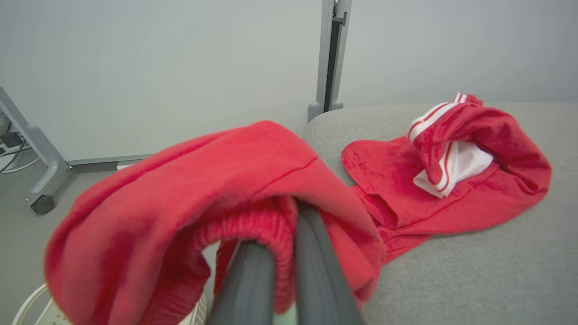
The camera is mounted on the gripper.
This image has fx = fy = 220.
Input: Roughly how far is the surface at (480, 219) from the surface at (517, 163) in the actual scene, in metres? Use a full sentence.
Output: From the surface at (480, 219) to the surface at (517, 163) it is 0.096 meters.
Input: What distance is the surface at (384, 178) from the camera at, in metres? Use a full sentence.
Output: From the lens, the surface at (384, 178) is about 0.272 meters away.
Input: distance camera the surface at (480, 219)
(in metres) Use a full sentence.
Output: The camera sees the surface at (480, 219) at a depth of 0.215 meters.
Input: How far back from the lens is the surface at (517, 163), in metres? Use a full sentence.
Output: The surface at (517, 163) is at a depth of 0.244 meters.
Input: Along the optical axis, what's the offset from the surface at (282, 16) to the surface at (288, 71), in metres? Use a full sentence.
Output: The distance from the camera to the surface at (288, 71) exceeds that to the surface at (282, 16) by 0.093 meters.
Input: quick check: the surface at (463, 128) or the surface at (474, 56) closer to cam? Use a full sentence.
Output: Of the surface at (474, 56) and the surface at (463, 128), the one nearer the lens is the surface at (463, 128).
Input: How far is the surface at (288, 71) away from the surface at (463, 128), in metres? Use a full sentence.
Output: As the crow flies, the surface at (288, 71) to the surface at (463, 128) is 0.518 meters.
